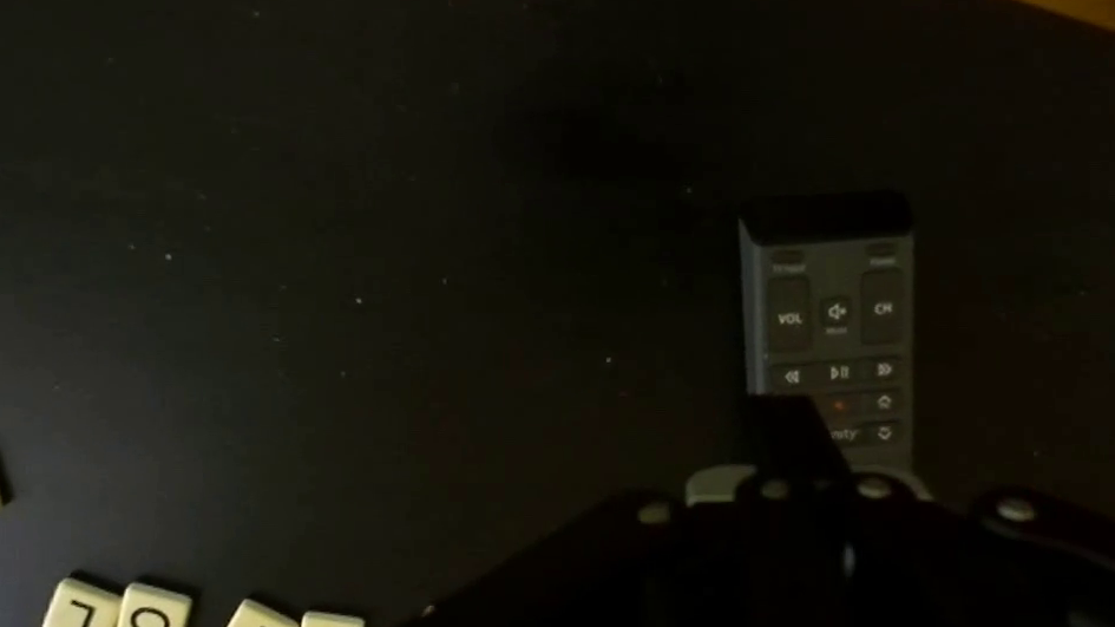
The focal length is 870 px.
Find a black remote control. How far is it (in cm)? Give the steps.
Location: (825, 245)
Opposite edges: (746, 331), (912, 331)
Size in pixels = 912 - 746 = 166 px
True size ≈ 4.8 cm
Distance from the camera = focal length · true size / size in pixels = 870 · 4.8 / 166 = 25.2 cm
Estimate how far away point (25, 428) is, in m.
0.251
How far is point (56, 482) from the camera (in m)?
0.257
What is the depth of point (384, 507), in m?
0.267
